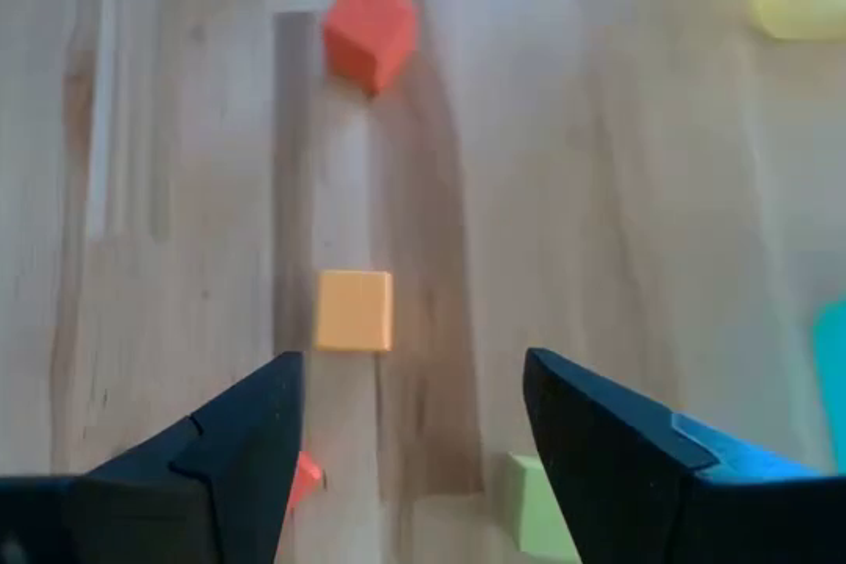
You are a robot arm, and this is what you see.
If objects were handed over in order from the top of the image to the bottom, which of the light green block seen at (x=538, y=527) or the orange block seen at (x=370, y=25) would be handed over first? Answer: the orange block
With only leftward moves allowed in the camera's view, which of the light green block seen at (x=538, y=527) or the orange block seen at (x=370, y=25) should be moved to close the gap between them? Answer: the light green block
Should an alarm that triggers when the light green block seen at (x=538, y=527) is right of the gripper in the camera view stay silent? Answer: no
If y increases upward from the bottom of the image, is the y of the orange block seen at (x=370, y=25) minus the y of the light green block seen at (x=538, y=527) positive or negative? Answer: positive
